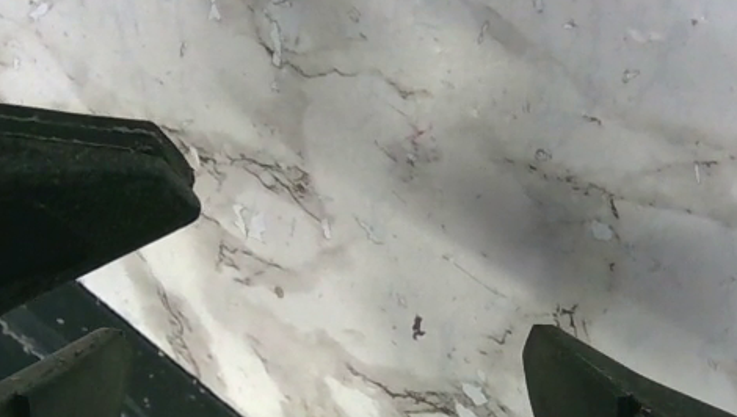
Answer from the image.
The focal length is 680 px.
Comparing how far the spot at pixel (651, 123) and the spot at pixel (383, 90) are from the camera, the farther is the spot at pixel (383, 90).
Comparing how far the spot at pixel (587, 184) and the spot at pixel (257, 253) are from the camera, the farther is the spot at pixel (257, 253).
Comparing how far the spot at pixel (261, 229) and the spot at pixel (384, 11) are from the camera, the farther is the spot at pixel (261, 229).
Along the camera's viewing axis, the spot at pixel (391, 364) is 21.7 cm out.
